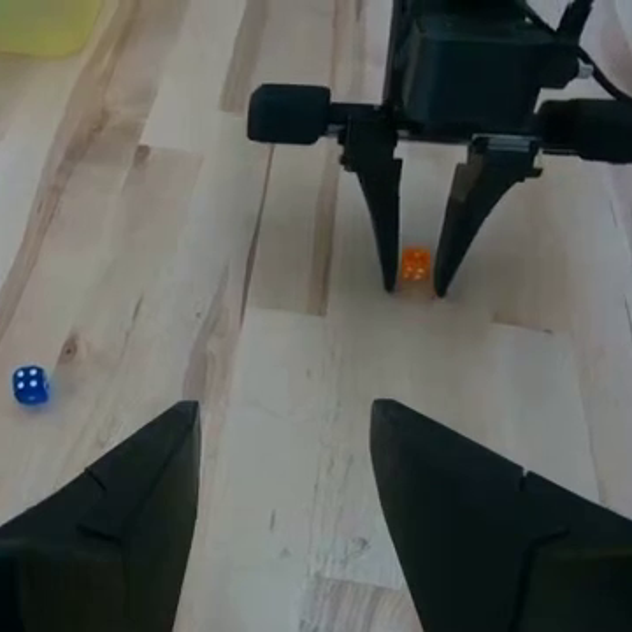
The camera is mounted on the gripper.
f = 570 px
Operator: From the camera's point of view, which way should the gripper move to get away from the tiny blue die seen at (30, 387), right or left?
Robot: right
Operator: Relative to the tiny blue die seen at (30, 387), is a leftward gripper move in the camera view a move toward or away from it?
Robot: toward
